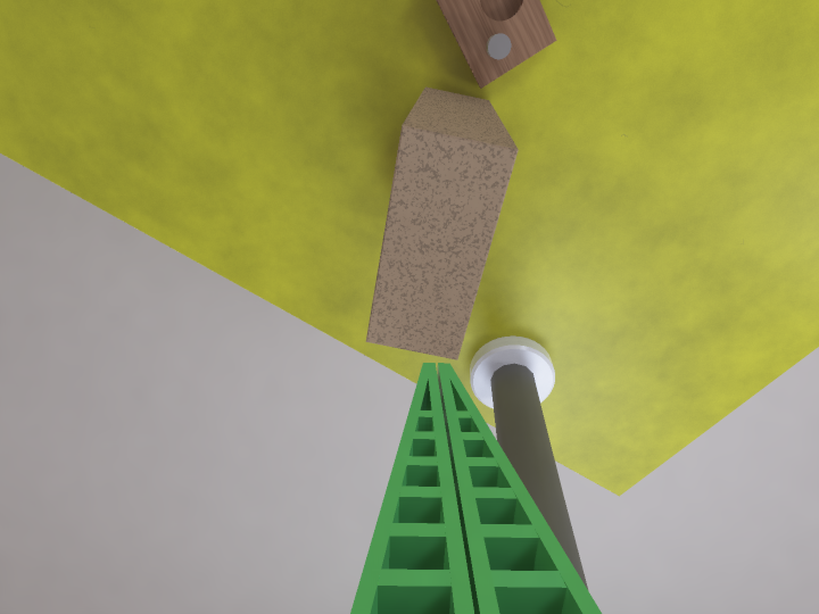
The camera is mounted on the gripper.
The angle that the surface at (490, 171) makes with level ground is 0 degrees.
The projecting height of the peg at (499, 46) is 2.4 cm.
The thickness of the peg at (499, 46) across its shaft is 1.6 cm.
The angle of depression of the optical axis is 61 degrees.
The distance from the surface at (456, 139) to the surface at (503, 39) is 17.2 cm.
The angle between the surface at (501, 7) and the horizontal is 0 degrees.
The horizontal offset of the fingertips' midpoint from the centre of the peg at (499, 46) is 8.5 cm.
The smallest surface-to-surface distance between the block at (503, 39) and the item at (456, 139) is 0.9 cm.
